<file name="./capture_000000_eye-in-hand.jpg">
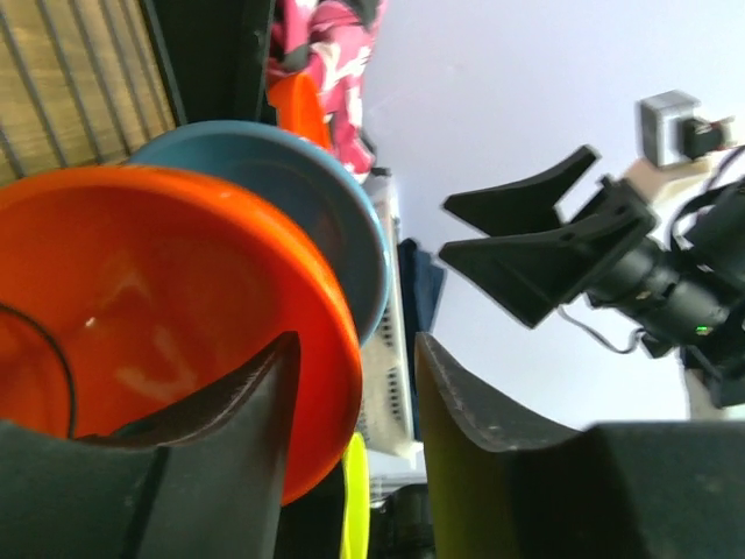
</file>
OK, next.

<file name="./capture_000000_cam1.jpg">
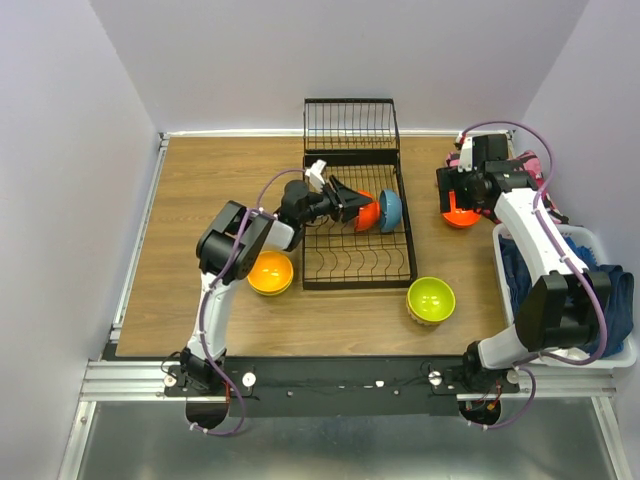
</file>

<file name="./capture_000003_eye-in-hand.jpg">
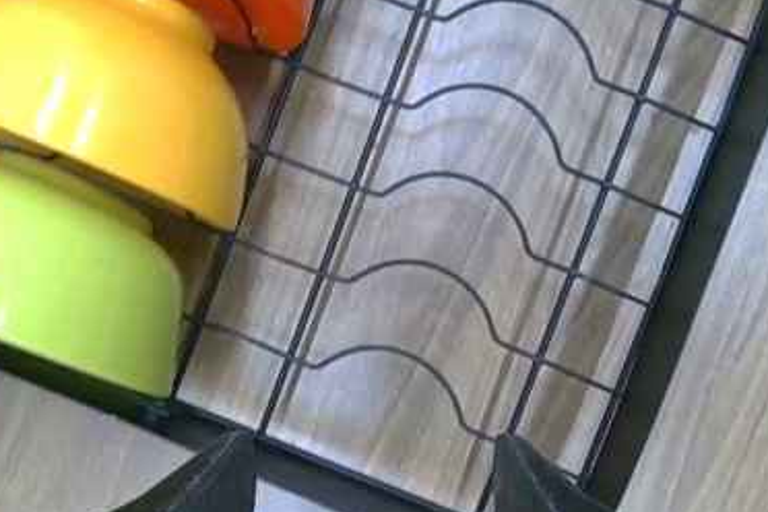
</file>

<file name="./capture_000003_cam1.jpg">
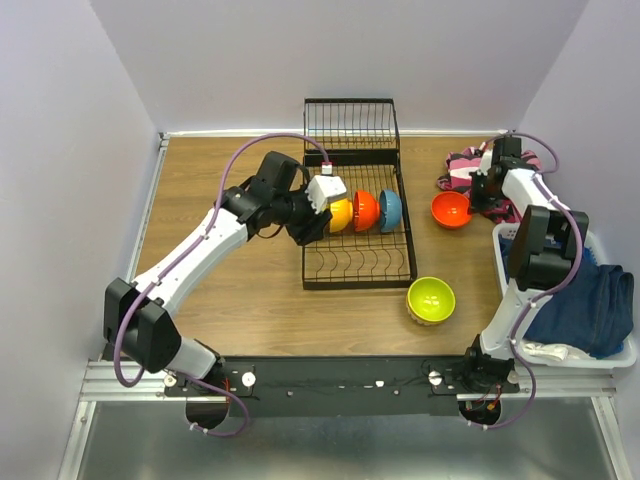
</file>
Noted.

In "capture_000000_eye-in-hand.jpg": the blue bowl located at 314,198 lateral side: Left.
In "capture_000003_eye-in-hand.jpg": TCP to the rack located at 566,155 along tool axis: 7.5 inches.
